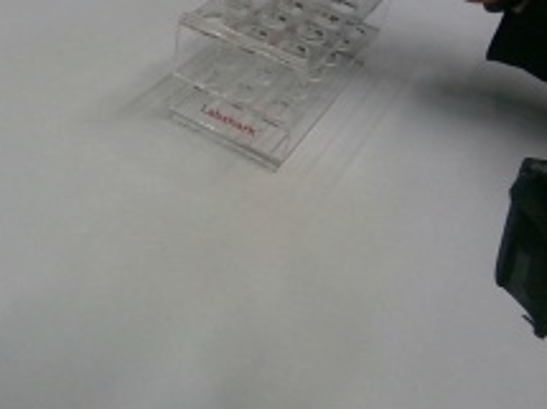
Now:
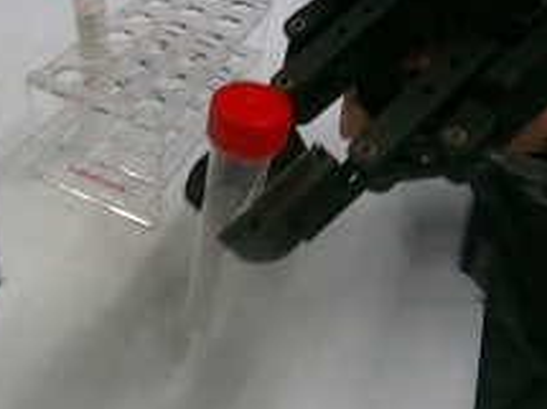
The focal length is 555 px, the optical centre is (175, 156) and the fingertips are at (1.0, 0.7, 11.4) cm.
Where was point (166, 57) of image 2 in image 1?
[303, 15]
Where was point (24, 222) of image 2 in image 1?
[151, 157]
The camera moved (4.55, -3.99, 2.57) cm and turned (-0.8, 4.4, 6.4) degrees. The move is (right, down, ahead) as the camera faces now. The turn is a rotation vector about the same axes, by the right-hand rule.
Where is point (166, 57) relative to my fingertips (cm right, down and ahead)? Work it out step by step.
Match in image 1: (303, 15)
Lens distortion: small
Without the rotation = (303, 15) rotated by (0.8, -4.4, -6.4) degrees = (243, -2)
Disparity in x = 243 - 166 = 77 px
Pixels from centre = 243 - 175 = 68 px
Depth = (focal length * move right - pixels from centre * move ahead) / disparity = (555 * 4.55 - 68 * 2.57) / 77 = (2525.25 - 174.76) / 77 = 2350.49 / 77 = 30.5 cm
Right of the camera = (x - centre x) * depth / focal length = (166 - 175) * 30.5 / 555 = -0.5 cm
Down from the camera = (y - centre y) * depth / focal length = (57 - 156) * 30.5 / 555 = -5.4 cm
Offset = (right, down, depth) - fingertips = (-0.5, -5.4, 30.5) - (1.0, 0.7, 11.4) = (-1.5, -6.1, 19.1) cm
Between the fingers? no
